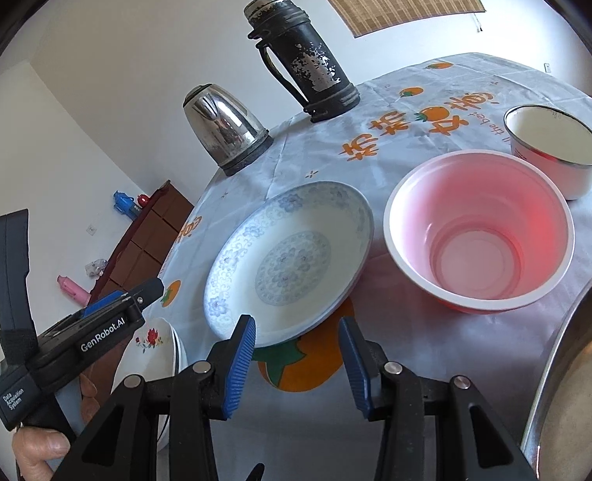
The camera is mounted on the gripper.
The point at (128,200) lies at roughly 2.1m from the camera.
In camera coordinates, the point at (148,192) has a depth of 2.4m.
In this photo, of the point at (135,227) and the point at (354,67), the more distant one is the point at (135,227).
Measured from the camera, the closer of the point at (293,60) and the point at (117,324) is the point at (117,324).
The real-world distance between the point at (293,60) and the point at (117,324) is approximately 0.5m.
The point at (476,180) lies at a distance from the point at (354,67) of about 1.7m.
